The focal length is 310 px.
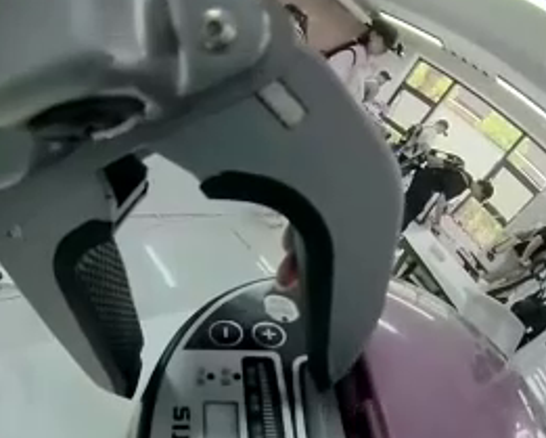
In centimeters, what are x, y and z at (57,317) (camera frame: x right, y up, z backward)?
(-8.5, -3.4, -10.2)

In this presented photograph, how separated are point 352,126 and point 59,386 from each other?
0.325 m

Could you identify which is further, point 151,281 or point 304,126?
point 151,281

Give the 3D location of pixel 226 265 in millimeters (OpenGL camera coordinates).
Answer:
(-278, -272, -1905)

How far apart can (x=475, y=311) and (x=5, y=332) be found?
1.610 metres

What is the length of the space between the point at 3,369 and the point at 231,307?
266mm

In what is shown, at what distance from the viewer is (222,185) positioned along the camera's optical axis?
91 mm

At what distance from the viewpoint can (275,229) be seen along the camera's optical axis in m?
2.559

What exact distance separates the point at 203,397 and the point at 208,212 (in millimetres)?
2223

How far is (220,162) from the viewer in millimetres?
88

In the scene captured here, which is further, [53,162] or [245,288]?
[245,288]

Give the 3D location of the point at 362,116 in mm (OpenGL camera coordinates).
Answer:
(24, 28, -87)

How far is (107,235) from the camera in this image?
0.097m

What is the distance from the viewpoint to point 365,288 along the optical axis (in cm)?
10.6

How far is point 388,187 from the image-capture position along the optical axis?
3.74 inches

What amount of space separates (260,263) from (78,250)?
2.021 m

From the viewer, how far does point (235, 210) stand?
8.182 ft

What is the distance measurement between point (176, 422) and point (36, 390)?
0.244 meters

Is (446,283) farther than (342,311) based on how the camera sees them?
Yes

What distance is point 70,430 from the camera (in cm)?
20.4

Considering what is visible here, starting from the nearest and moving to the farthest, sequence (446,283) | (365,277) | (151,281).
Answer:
1. (365,277)
2. (151,281)
3. (446,283)

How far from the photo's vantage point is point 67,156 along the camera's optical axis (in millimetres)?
82

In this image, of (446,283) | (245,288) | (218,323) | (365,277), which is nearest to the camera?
(365,277)
